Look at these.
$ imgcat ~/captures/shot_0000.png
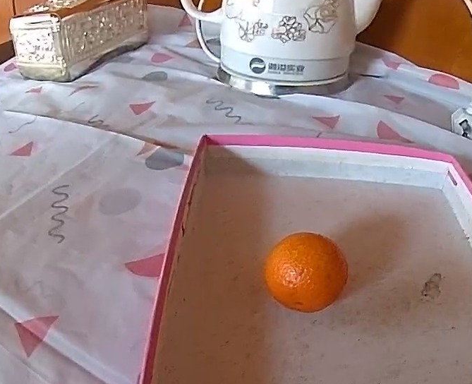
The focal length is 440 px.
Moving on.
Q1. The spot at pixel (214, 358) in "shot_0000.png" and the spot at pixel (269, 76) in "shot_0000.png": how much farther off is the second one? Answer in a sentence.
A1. Relative to the spot at pixel (214, 358) in "shot_0000.png", the spot at pixel (269, 76) in "shot_0000.png" is further back by 26.2 centimeters.

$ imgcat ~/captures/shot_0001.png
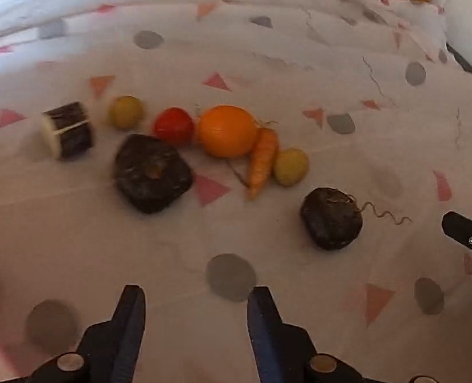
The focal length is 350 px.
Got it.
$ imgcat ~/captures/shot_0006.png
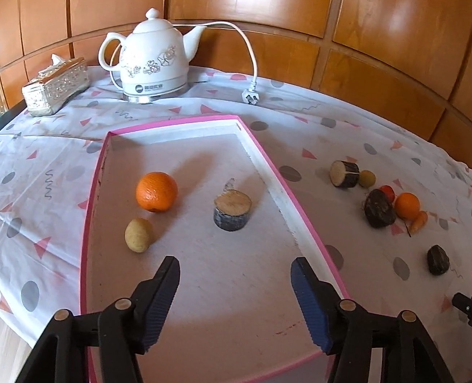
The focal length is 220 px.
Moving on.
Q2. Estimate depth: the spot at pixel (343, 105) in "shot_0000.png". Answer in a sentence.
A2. The z-distance from the camera to the spot at pixel (343, 105) in "shot_0000.png" is 40.6 centimeters.

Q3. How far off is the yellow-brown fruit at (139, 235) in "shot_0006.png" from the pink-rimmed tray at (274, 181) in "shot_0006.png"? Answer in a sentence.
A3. The real-world distance between the pink-rimmed tray at (274, 181) in "shot_0006.png" and the yellow-brown fruit at (139, 235) in "shot_0006.png" is approximately 14.3 centimeters.

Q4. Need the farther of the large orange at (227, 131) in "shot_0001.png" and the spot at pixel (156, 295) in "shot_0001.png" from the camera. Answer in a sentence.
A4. Between the large orange at (227, 131) in "shot_0001.png" and the spot at pixel (156, 295) in "shot_0001.png", the greater distance from the camera belongs to the large orange at (227, 131) in "shot_0001.png".

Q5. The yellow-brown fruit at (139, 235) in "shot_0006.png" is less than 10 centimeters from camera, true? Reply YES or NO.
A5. NO.

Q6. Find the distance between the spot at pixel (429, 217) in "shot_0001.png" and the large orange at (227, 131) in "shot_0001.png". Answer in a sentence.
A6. The Euclidean distance from the spot at pixel (429, 217) in "shot_0001.png" to the large orange at (227, 131) in "shot_0001.png" measures 18.7 centimeters.

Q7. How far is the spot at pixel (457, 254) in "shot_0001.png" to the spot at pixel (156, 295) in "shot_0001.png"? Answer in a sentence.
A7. Going straight from the spot at pixel (457, 254) in "shot_0001.png" to the spot at pixel (156, 295) in "shot_0001.png" covers 24.2 centimeters.

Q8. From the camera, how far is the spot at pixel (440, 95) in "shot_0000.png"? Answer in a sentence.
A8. The camera sees the spot at pixel (440, 95) in "shot_0000.png" at a depth of 47.3 centimeters.

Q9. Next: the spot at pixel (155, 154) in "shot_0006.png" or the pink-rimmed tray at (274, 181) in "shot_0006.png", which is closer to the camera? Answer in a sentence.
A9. Between the spot at pixel (155, 154) in "shot_0006.png" and the pink-rimmed tray at (274, 181) in "shot_0006.png", the one more in the foreground is the pink-rimmed tray at (274, 181) in "shot_0006.png".

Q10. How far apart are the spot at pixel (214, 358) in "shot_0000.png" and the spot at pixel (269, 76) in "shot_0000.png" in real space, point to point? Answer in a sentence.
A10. The estimated distance from the spot at pixel (269, 76) in "shot_0000.png" to the spot at pixel (214, 358) in "shot_0000.png" is 33.2 centimeters.

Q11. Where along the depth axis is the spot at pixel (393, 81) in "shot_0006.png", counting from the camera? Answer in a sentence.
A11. Looking through the camera, the spot at pixel (393, 81) in "shot_0006.png" is about 39.3 centimeters away.

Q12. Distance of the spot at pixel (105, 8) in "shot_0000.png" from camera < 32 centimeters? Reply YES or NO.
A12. NO.

